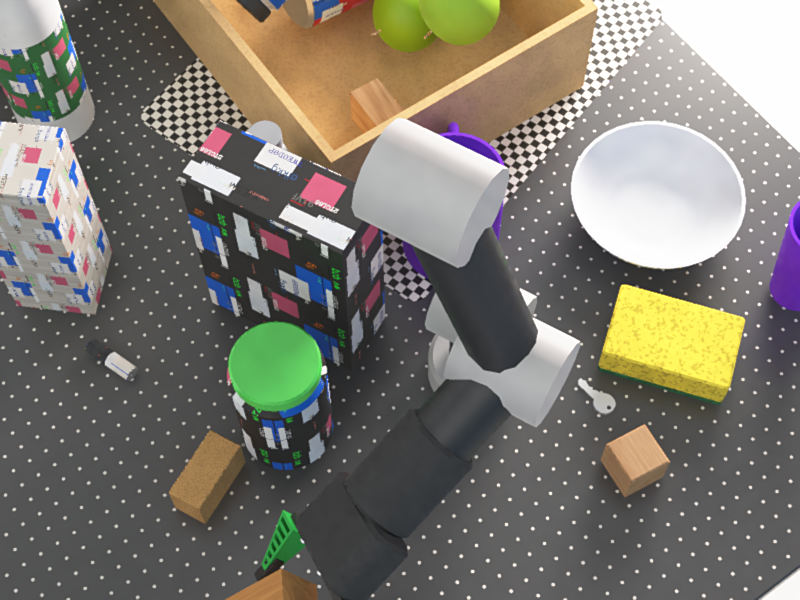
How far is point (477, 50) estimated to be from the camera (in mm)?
1363

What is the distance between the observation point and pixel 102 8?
1395 millimetres

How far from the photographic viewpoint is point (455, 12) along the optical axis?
1244mm

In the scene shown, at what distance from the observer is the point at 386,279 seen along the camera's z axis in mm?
1241

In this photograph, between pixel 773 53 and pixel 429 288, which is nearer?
pixel 429 288

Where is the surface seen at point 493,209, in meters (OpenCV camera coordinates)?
(0.055, -0.054, 0.787)

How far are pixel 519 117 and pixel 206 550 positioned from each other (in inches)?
20.43

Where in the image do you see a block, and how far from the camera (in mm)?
(634, 460), 1115 mm

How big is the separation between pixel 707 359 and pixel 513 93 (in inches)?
12.38

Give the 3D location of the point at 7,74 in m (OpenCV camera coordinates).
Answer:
(-0.360, -0.207, 1.218)

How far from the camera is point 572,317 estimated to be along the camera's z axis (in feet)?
4.009

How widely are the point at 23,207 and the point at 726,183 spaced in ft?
2.108

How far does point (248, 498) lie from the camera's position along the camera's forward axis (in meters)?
1.141

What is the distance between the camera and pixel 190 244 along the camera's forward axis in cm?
126.0

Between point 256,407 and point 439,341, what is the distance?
202 millimetres

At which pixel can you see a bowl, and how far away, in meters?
(658, 195), 1.279 meters

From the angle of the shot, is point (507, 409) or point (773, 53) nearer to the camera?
point (507, 409)

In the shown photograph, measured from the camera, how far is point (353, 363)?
1189mm

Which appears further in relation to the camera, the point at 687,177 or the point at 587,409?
the point at 687,177
